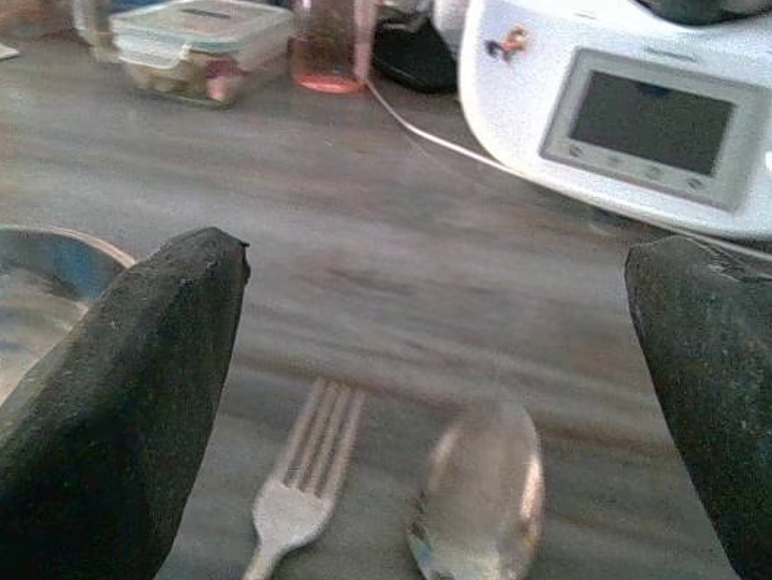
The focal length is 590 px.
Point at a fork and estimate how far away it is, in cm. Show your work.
Location: (297, 479)
Endpoints: (272, 470), (335, 502)
Size in the image = sqrt((335 - 272)^2 + (502 - 470)^2) = 71 px
Physical size ≈ 2.4 cm
Depth = focal length * physical size / size in the image = 590 * 2.4 / 71 = 19.9 cm
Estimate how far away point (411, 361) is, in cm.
25.5
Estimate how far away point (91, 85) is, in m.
0.505
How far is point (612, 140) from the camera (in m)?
0.384
